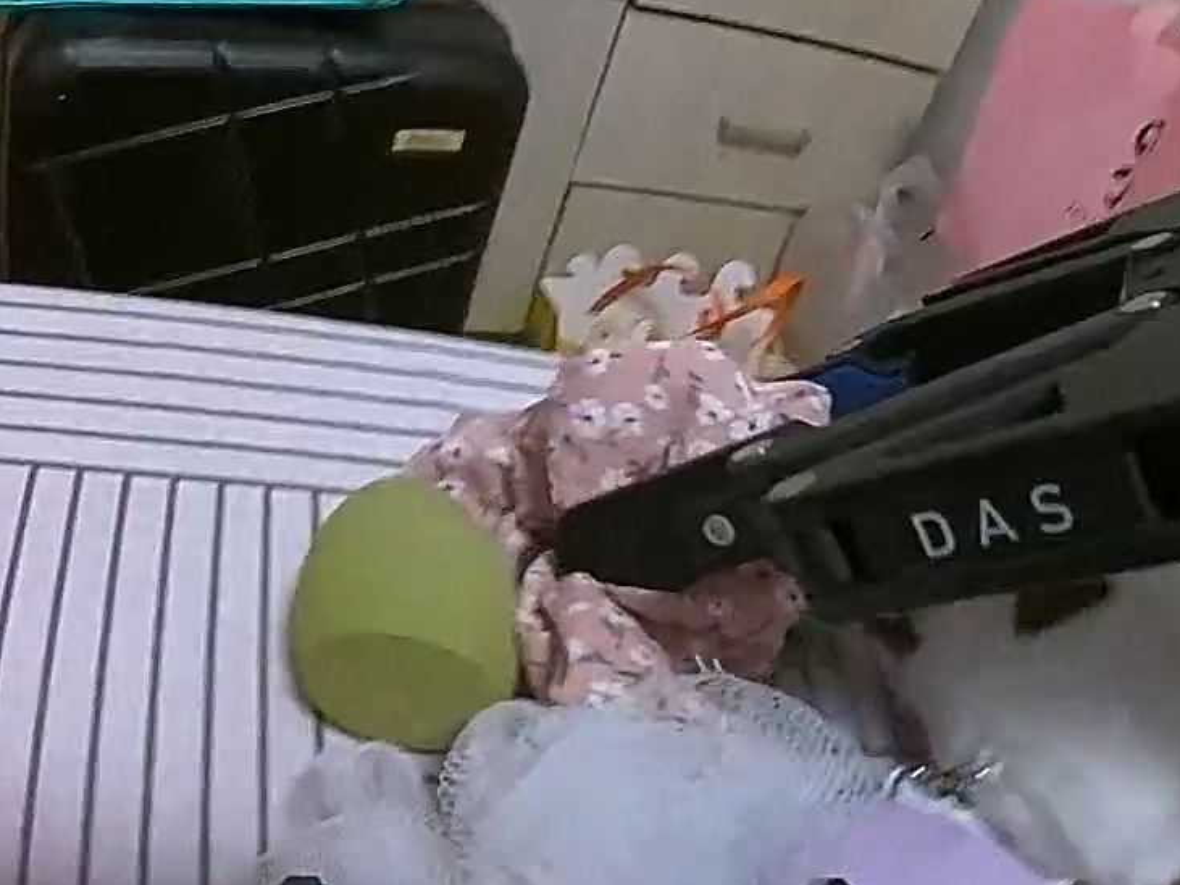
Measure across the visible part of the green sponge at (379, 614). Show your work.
True size: about 3.7 cm
Edge pixels: (291, 614), (514, 614)
Size in the image = 514 - 291 = 223 px
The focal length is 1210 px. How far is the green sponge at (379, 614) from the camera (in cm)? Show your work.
Distance = focal length * true size / size in the image = 1210 * 3.7 / 223 = 20.1 cm
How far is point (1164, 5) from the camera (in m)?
0.73
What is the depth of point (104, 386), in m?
0.25
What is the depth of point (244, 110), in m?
0.67
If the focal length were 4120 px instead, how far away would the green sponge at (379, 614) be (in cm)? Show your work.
Distance = focal length * true size / size in the image = 4120 * 3.7 / 223 = 68.4 cm
